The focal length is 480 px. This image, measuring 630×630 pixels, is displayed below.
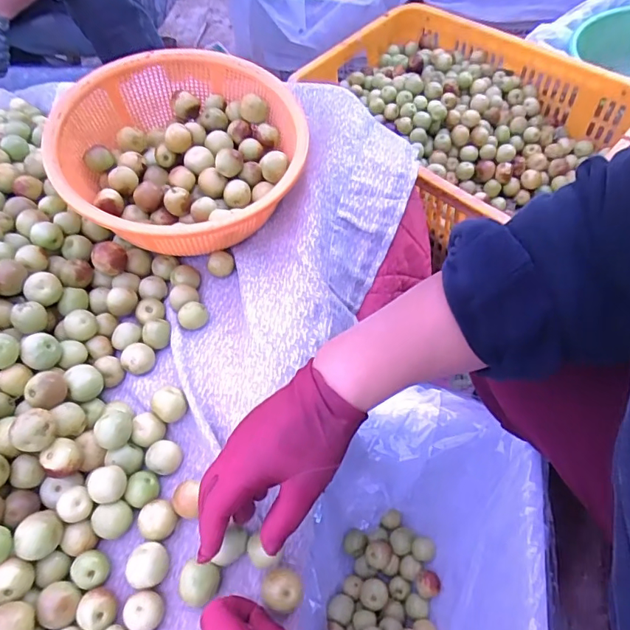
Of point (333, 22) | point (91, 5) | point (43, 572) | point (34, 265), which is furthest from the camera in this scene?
point (333, 22)

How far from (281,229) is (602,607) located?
625 millimetres

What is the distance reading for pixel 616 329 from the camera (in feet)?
0.96

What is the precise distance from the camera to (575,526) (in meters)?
0.66

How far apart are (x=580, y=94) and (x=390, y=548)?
0.86 metres

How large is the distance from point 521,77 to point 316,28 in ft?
1.51

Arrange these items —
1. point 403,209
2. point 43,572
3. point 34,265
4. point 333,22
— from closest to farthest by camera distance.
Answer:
point 43,572 < point 34,265 < point 403,209 < point 333,22

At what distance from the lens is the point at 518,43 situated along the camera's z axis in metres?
0.91

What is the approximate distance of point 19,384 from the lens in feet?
1.37

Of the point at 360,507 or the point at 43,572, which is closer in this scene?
the point at 43,572

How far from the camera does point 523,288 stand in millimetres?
286

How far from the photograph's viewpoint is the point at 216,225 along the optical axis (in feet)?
1.50

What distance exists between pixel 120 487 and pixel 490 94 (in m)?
0.91

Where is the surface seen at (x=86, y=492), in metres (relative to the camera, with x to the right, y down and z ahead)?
(-0.184, 0.143, 0.390)

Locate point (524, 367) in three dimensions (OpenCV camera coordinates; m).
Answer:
(0.135, 0.034, 0.312)

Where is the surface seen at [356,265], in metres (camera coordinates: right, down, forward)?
(0.047, -0.056, 0.549)

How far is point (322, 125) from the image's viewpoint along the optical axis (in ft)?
1.99

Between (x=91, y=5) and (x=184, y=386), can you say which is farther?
(x=91, y=5)

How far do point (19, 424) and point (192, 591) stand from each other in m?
0.18

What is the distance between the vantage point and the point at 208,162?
0.54 meters

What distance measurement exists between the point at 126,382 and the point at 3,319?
131mm

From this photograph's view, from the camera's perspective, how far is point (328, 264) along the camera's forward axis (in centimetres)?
50.6

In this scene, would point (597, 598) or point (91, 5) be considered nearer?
point (597, 598)
